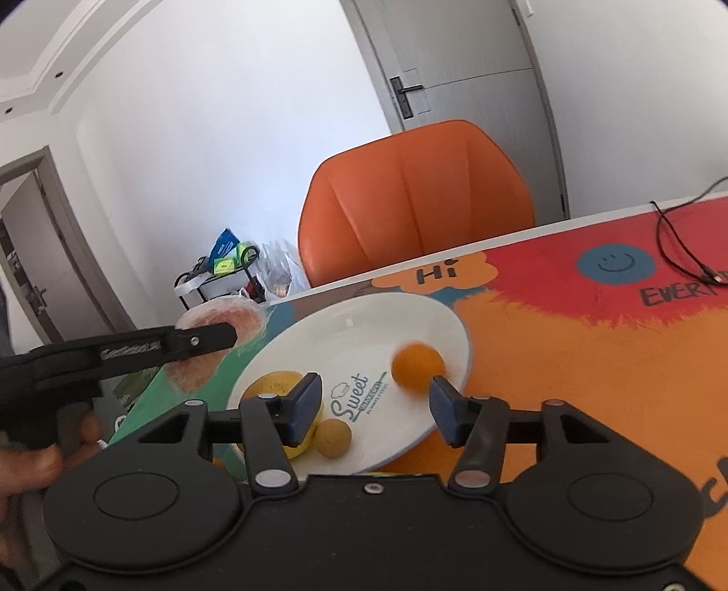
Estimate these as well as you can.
Depth reading at the plate at (364, 328)?
0.322 metres
How far do you reckon the colourful mat at (592, 364) is from the plate at (364, 328)?
0.205 metres
The small tan round fruit at (333, 438) or the spot at (184, 121), which one's closer?
The small tan round fruit at (333, 438)
distance camera the spot at (170, 299)
2.312 metres
